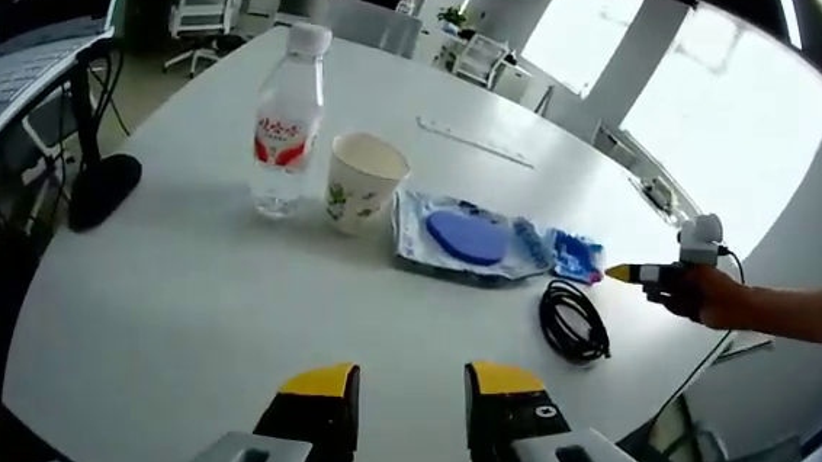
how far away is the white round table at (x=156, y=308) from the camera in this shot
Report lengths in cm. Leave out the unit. 16.2
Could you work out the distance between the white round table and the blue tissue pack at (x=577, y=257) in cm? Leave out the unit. 51.8
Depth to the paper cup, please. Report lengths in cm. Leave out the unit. 24.9
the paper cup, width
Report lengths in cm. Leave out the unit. 6.3
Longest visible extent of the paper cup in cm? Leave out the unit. 9.1
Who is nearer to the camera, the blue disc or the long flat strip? blue disc
